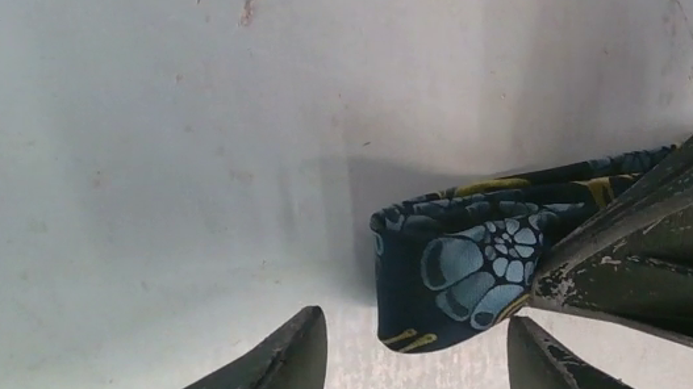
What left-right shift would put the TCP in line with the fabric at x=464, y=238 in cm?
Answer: Right by 1.5 cm
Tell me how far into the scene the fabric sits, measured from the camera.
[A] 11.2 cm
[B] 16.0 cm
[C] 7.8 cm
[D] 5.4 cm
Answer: [B]
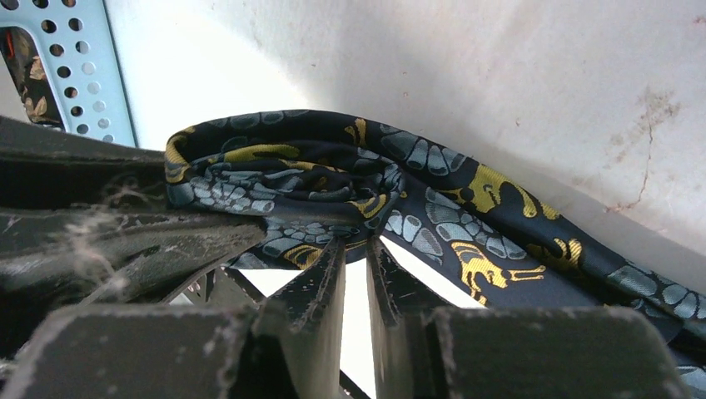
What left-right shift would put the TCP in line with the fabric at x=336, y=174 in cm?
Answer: Left by 0.7 cm
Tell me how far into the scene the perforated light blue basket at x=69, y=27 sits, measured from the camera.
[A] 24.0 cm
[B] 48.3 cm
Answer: [A]
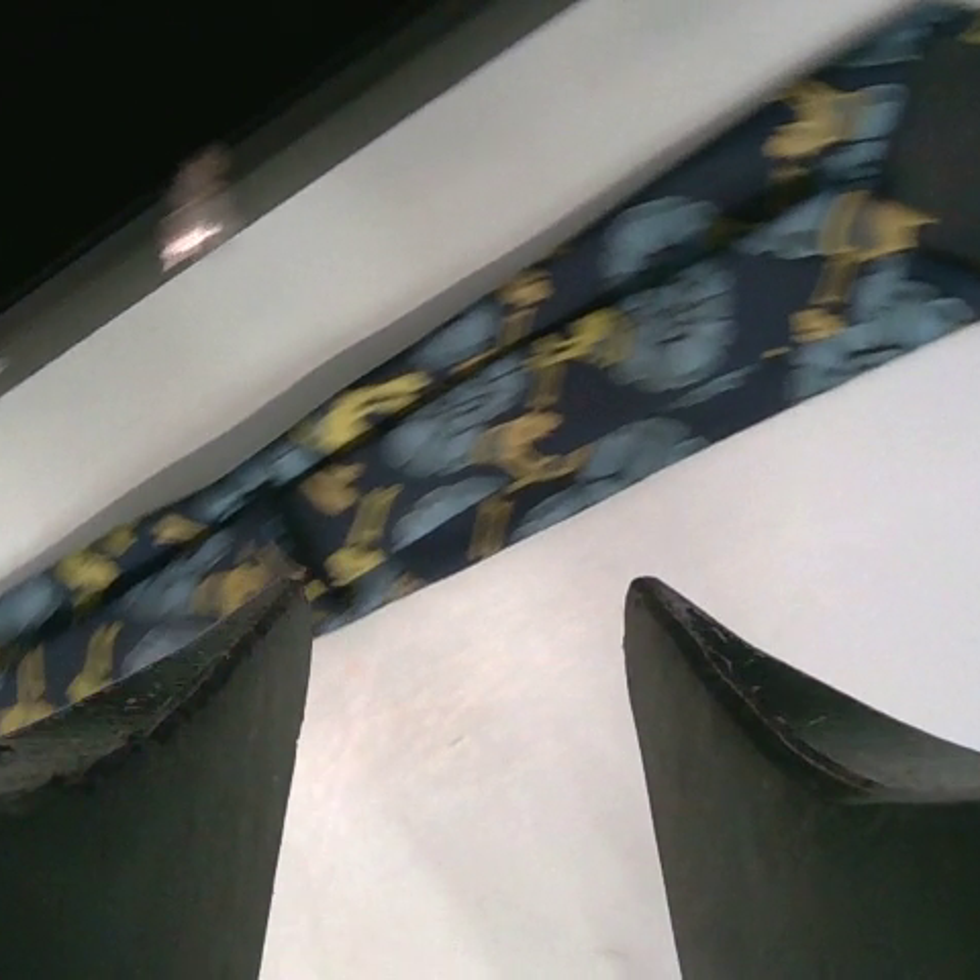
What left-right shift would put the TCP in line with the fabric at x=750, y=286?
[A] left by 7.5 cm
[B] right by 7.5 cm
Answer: [B]
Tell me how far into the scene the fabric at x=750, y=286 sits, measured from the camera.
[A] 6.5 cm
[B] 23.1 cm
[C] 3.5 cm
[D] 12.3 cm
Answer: [B]
